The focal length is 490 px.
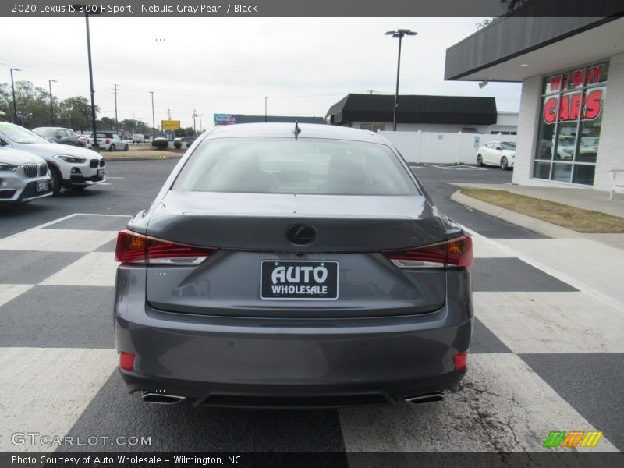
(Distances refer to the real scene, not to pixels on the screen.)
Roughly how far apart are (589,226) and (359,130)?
6029 mm

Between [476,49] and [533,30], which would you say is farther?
[476,49]

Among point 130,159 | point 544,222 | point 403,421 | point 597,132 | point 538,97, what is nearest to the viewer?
point 403,421

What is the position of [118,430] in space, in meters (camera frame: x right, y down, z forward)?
(-1.01, 1.02, 2.55)

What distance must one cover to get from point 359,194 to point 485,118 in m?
46.8

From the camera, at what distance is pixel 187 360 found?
2.13 metres

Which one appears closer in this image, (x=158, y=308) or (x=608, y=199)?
(x=158, y=308)

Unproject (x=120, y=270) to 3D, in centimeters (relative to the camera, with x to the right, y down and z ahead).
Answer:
(-90, 17, 231)

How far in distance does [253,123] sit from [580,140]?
13.6 metres

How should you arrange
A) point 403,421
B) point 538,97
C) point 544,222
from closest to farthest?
point 403,421
point 544,222
point 538,97

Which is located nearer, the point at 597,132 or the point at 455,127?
the point at 597,132

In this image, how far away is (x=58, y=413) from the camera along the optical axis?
2.70m

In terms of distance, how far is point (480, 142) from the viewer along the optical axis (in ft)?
111

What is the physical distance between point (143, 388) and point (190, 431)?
0.49 m

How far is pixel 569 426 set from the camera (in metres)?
2.70

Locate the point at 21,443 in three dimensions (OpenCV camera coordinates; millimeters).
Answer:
(-1439, 1037, 2432)

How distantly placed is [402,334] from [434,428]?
82cm

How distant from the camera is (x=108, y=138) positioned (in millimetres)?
35594

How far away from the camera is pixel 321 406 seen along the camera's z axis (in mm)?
2178

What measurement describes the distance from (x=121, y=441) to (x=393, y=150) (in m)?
2.40

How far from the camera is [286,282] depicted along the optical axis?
2.18m

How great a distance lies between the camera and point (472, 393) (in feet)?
9.91

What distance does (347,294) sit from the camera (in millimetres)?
2184
